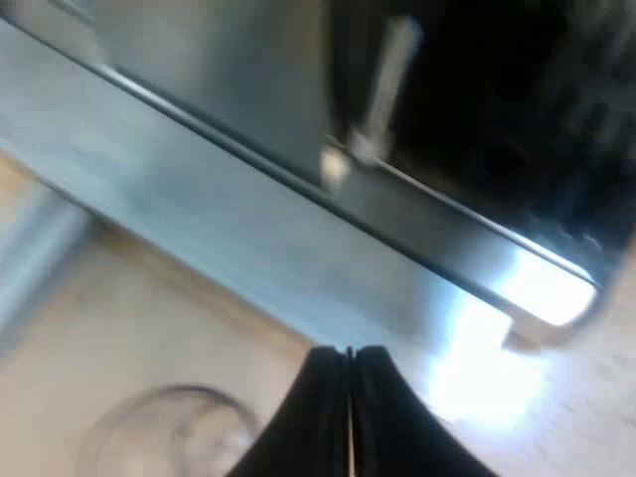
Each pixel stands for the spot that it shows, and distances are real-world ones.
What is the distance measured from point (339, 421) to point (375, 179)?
16.9 centimetres

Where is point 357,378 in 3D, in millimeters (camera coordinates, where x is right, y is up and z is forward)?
(5, -21, 101)

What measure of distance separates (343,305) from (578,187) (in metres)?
0.111

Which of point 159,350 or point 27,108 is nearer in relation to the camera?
point 27,108

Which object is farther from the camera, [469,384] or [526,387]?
[526,387]

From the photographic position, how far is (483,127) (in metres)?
0.259

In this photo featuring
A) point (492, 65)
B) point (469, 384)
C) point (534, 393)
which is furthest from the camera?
point (534, 393)

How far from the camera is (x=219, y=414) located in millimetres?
281

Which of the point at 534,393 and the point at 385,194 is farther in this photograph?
the point at 534,393

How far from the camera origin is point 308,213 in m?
0.251

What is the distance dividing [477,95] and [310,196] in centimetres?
8.5

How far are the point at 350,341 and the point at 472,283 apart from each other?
56 mm

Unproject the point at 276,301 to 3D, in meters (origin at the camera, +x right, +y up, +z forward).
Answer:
(-0.020, -0.019, 0.242)

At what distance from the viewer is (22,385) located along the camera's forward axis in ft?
0.917

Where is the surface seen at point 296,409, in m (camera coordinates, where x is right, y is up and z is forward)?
(-0.004, -0.024, 0.091)

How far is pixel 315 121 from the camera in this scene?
0.794 ft

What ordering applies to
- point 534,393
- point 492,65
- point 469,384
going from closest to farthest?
point 469,384, point 492,65, point 534,393

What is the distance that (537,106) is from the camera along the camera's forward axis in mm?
263

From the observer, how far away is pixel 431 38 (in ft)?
0.876

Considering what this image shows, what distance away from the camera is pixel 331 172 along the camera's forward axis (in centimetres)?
25.2

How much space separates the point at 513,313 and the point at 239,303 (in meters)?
0.114

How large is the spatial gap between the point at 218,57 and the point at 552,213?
0.498 ft

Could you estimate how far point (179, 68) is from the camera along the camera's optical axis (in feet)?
0.818
